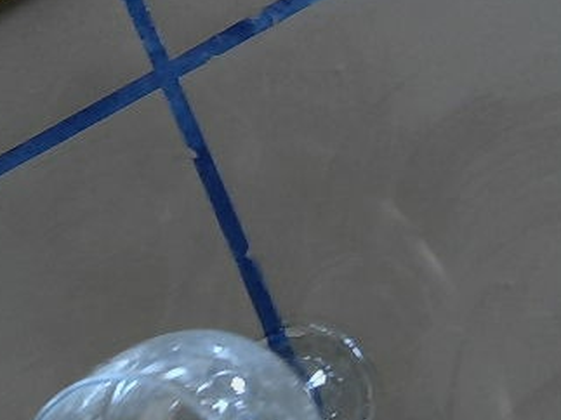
The depth at the spot at x=508, y=233 is 37.0cm.
Relative to the camera, the spot at x=112, y=379 sits at a depth of 19.8cm.
Along the camera's viewing axis, the spot at x=475, y=148 is 37.7cm out.
As the crow flies, the spot at x=435, y=391 to the spot at x=508, y=233 is 7.9cm.
From where the picture was taken, the spot at x=435, y=391 is about 37.1cm away.
The range from the camera to the spot at x=212, y=23 is 41.5cm.
By my estimate, the spot at x=254, y=167 is 40.3cm from the camera.
